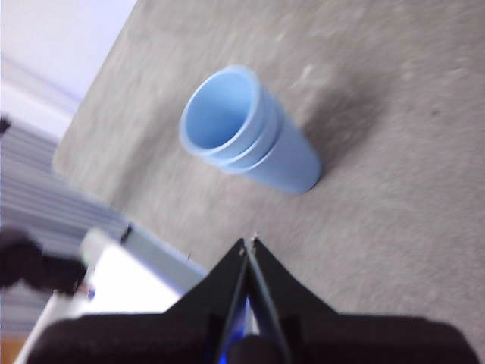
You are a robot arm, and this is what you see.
For the top cup near (223, 117), the width is 82 mm.
